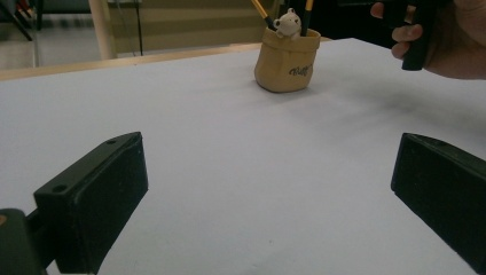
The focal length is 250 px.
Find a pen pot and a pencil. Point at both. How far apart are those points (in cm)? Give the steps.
Pen pot: pixel (284, 68), depth ≈ 33.0 cm
Pencil: pixel (306, 14), depth ≈ 29.6 cm
Difference across the image ≈ 5.9 cm
Depth difference = 33.0 − 29.6 = 3.4 cm
Total distance = √(difference across the image² + depth difference²) = √(5.9² + 3.4²) = 6.8 cm
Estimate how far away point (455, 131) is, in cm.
31.2
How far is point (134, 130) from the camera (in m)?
0.25
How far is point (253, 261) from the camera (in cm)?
15.0
